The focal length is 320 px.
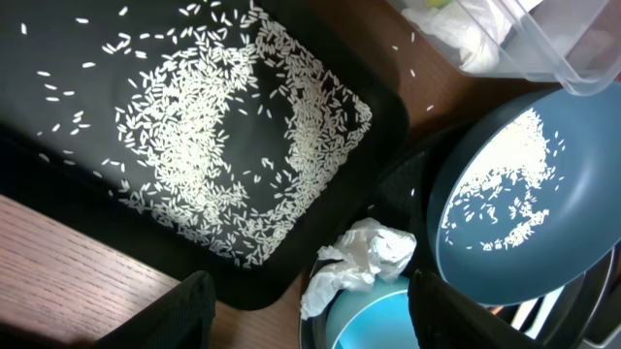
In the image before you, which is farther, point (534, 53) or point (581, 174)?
point (581, 174)

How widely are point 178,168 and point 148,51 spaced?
7.7 centimetres

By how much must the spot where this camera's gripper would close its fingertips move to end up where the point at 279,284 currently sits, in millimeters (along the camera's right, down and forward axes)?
(-24, 48, 142)

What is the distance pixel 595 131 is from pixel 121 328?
354 millimetres

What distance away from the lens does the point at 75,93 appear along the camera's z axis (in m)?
0.20

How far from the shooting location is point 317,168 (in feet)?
0.81

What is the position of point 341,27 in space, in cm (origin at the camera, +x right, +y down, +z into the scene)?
(2.0, -10.8, 22.8)

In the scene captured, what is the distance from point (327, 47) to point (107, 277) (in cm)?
23.5

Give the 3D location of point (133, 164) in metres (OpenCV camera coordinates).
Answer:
(-0.123, -0.008, 0.214)

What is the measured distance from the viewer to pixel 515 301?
0.28m

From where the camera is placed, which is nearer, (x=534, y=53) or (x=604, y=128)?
(x=534, y=53)

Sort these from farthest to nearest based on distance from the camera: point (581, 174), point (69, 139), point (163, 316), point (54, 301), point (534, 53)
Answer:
point (581, 174), point (54, 301), point (69, 139), point (534, 53), point (163, 316)

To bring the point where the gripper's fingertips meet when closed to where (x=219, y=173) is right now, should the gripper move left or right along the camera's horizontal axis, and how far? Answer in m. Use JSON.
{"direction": "left", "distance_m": 0.067}

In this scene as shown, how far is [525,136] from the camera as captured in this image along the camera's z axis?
0.27m

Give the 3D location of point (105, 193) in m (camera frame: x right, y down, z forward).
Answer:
(-0.142, 0.012, 0.214)

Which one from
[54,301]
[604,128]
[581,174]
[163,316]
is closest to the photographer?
[163,316]

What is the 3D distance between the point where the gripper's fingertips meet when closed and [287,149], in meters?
0.15

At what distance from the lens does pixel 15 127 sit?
0.19m

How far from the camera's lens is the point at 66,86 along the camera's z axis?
193 millimetres

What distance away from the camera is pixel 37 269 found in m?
0.22

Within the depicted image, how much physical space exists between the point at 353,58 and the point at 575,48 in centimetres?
14.1

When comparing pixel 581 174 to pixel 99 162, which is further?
pixel 581 174

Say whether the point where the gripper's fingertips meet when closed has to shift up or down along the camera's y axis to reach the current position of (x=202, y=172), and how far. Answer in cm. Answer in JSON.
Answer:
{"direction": "up", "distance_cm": 3.7}

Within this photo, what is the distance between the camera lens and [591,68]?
184mm

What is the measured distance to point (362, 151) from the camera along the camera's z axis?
251 millimetres

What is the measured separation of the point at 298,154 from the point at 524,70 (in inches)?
6.36

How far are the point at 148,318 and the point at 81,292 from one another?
224 millimetres
